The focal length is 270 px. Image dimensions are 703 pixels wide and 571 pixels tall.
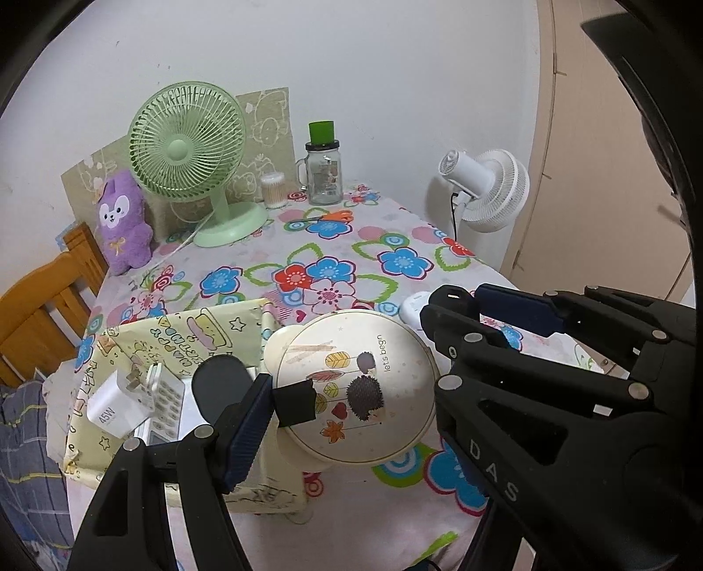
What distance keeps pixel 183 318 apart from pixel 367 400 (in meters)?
0.182

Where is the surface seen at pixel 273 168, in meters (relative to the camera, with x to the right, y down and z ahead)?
(-0.197, -0.341, 0.580)

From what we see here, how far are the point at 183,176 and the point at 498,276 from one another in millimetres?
521

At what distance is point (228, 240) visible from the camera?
0.469 m

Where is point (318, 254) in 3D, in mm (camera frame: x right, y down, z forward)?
(-57, -83, 424)

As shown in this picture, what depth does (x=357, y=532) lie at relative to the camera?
0.158 metres

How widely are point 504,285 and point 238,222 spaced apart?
0.494 m

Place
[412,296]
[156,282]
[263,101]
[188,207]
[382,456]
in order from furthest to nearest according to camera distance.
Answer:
[188,207], [263,101], [156,282], [412,296], [382,456]

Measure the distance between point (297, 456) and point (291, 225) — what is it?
473 millimetres

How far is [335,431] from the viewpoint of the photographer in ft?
0.329

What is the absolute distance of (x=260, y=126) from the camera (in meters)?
0.496

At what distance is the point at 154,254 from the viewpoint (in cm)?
47.7

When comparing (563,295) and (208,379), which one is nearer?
(563,295)

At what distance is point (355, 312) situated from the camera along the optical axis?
0.424 ft

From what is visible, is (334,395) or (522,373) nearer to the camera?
(522,373)

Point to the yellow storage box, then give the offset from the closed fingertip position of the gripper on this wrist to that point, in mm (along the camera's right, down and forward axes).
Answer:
(185,334), offset (-153, -10, 79)

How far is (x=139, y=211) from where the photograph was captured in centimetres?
40.8

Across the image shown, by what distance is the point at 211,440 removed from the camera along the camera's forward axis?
0.066 metres
